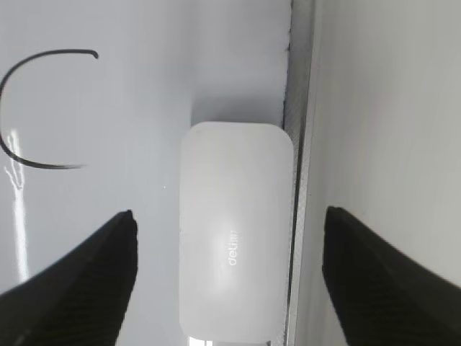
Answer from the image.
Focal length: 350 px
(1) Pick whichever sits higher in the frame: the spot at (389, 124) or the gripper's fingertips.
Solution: The spot at (389, 124).
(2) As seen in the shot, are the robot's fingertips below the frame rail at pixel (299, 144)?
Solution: Yes.
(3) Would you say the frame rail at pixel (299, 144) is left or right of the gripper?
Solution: Right.
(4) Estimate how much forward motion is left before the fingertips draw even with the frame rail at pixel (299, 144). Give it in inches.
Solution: 4.3 inches.
